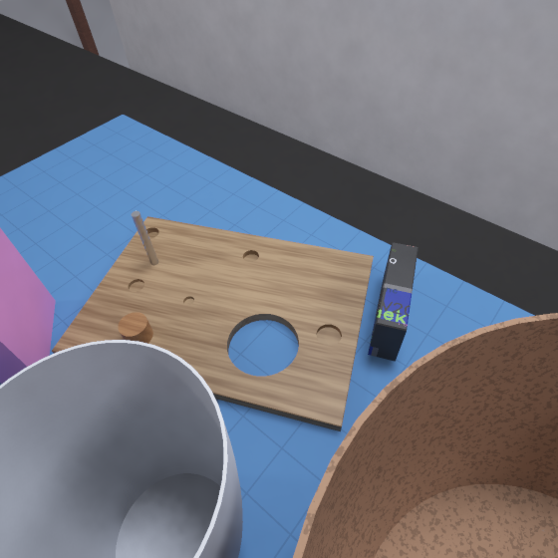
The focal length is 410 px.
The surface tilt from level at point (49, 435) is 87 degrees.
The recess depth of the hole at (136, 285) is 0.3 cm.
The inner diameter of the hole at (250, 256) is 1.4 cm.
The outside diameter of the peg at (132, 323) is 2.1 cm.
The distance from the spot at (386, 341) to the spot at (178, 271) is 17.9 cm.
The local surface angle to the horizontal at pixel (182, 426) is 85 degrees.
